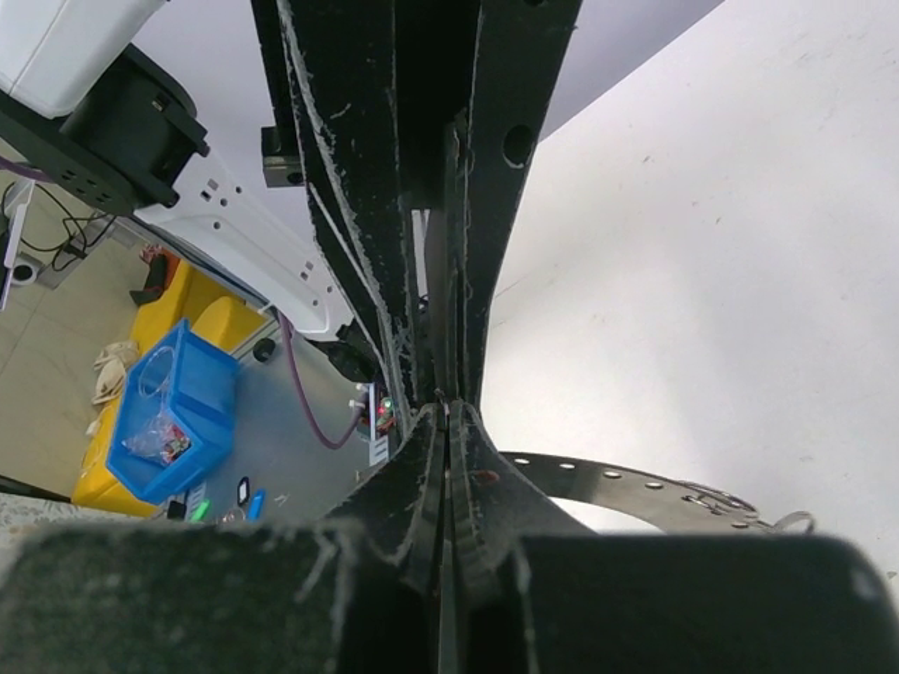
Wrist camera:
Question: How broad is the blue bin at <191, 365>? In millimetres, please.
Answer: 241 mm

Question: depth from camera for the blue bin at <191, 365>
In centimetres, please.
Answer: 91.7 cm

